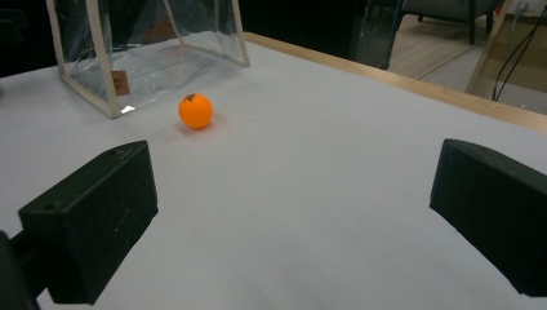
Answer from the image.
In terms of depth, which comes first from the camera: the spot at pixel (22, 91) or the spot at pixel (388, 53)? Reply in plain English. The spot at pixel (22, 91).
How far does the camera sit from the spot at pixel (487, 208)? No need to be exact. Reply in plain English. Roughly 71 millimeters from the viewpoint.
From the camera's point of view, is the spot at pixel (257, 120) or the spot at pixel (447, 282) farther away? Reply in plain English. That's the spot at pixel (257, 120).
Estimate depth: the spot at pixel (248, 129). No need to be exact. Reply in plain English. That's 340 millimeters.
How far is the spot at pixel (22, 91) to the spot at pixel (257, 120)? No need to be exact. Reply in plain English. Around 388 millimeters.
